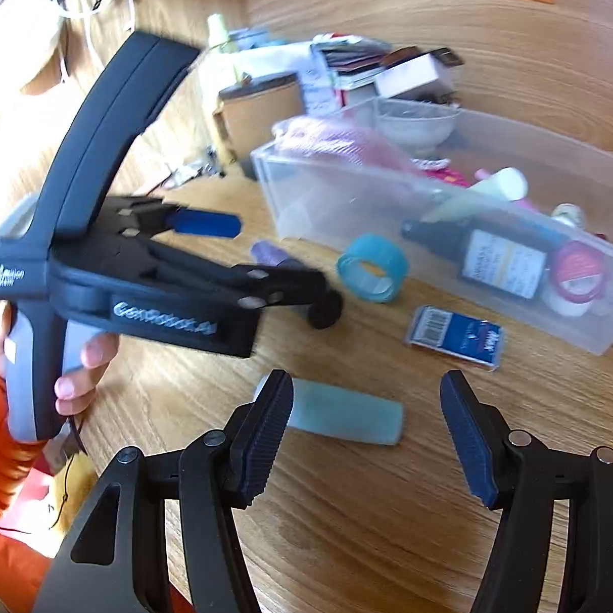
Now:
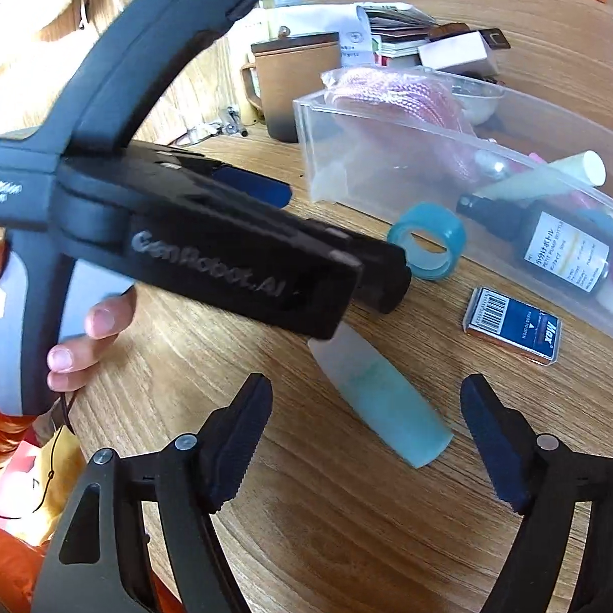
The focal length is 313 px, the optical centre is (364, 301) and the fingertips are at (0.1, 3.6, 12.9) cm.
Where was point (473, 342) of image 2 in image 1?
[416, 355]
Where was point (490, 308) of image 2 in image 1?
[432, 323]
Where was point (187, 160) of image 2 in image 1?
[146, 217]
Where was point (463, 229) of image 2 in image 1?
[402, 254]
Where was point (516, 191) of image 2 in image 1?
[454, 213]
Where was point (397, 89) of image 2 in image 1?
[331, 138]
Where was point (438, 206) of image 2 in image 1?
[379, 236]
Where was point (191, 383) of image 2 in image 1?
[181, 404]
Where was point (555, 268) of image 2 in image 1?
[493, 280]
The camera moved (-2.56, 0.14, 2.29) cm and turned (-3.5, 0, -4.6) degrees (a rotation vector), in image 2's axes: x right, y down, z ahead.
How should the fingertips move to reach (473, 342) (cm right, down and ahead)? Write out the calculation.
Same point in image 1: (416, 355)
Lens distortion: too large to triangulate
Depth by eye ≈ 14.2 cm
Right of the camera ≈ 5.2 cm
Down from the camera ≈ 2.0 cm
From the fingertips = (right, down, depth) - fingertips = (5.2, 2.0, 14.2) - (0.1, 3.6, 12.9) = (5.1, -1.6, 1.3) cm
If I closed now, would that point be between the fingertips? no
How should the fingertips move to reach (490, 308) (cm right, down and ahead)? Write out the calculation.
Same point in image 1: (432, 323)
Lens distortion: too large to triangulate
Depth by eye ≈ 14.6 cm
Right of the camera ≈ 6.3 cm
Down from the camera ≈ 0.4 cm
From the fingertips = (right, down, depth) - fingertips = (6.3, 0.4, 14.6) - (0.1, 3.6, 12.9) = (6.2, -3.2, 1.7) cm
If I closed now, would that point be between the fingertips? no
